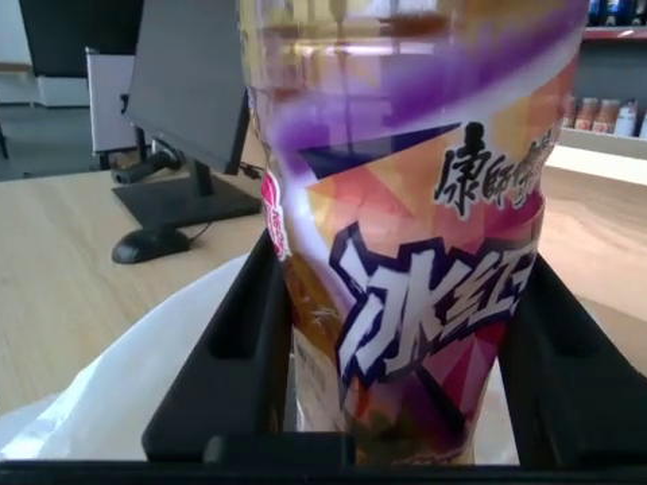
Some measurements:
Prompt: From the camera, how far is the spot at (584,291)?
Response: 44.4cm

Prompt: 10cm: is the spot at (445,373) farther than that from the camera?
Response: nope

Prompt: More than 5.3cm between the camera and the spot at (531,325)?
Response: yep

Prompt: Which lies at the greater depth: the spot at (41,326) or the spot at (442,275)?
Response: the spot at (41,326)

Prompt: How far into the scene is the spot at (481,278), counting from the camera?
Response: 7.7cm

